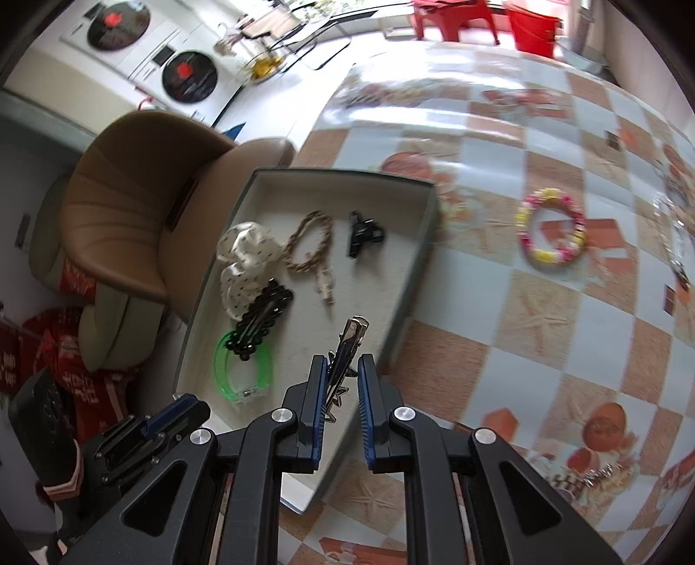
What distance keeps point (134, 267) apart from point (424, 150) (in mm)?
738

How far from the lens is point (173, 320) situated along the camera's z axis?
1.25m

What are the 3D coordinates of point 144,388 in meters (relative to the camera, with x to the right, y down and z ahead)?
(-1.238, 0.580, 1.283)

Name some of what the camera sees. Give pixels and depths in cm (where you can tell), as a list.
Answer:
- black beaded barrette [263, 319]: 23.8 cm
- little black clip [365, 232]: 21.5 cm
- braided brown bracelet [311, 243]
- checkered tablecloth [542, 330]: 15.8 cm
- white dotted scrunchie [247, 260]: 22.0 cm
- green bangle [243, 370]

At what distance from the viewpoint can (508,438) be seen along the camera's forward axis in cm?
15.1

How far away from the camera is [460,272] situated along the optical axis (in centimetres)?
19.6

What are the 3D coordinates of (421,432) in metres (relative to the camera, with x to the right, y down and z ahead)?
(0.023, 0.038, 0.066)

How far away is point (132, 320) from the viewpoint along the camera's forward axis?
3.301 ft

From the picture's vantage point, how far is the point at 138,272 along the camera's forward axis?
1.884ft

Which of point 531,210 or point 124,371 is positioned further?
point 124,371

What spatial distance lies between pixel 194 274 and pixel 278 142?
1.172ft

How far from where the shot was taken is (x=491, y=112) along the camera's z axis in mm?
203

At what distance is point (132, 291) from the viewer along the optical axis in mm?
531

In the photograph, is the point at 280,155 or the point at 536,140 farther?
the point at 280,155

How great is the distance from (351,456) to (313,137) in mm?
357

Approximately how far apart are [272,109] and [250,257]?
1.65 m

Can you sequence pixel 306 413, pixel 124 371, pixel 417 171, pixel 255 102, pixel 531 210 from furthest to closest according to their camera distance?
pixel 255 102, pixel 124 371, pixel 417 171, pixel 531 210, pixel 306 413

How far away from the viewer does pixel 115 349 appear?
0.96 m
